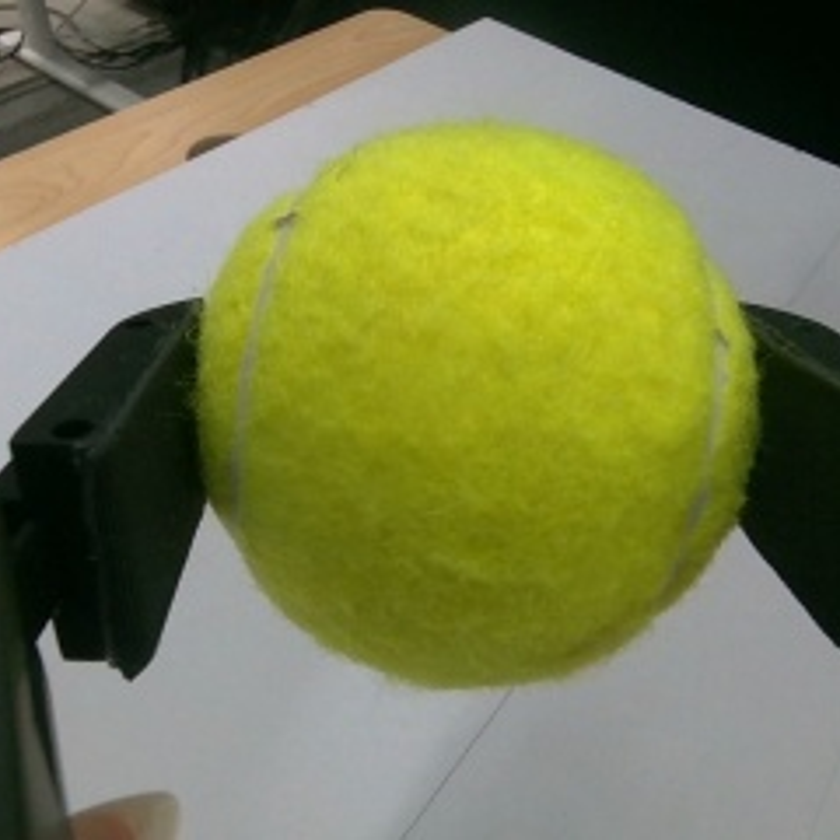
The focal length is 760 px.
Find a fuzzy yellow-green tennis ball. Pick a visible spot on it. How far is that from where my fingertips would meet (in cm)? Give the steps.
Where the fingertips would meet: at (446, 387), depth ~ 10.8 cm
Fuzzy yellow-green tennis ball: at (477, 400), depth ~ 5.8 cm
Forward = object depth - fingertip depth = 5.8 - 10.8 = -5.0 cm
Right of the fingertips ~ 0.0 cm
Down from the fingertips ~ 0.3 cm
Straight-line distance = sqrt(forward**2 + right**2 + down**2) = sqrt((-5.0)**2 + 0.0**2 + 0.3**2) = 5.0 cm
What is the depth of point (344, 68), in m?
0.554
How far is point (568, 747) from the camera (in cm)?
23.1
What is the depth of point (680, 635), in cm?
26.0
